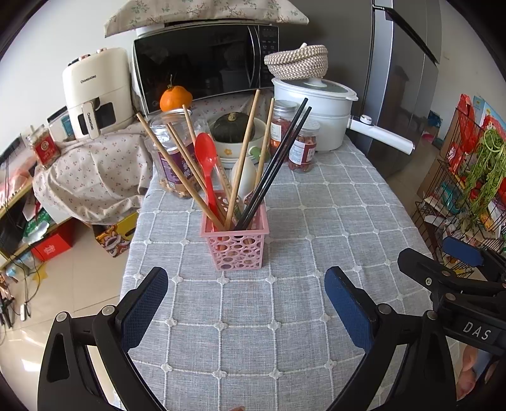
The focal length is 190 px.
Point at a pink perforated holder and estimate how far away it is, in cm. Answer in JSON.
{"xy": [234, 250], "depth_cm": 24.7}
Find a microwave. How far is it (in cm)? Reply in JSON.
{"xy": [217, 57], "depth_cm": 43.6}
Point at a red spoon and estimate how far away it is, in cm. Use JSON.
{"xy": [204, 146], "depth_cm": 21.9}
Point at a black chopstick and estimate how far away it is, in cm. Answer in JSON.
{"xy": [250, 210], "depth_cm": 24.3}
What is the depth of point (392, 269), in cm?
26.4
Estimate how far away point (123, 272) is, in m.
0.605
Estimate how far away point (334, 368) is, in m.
0.175
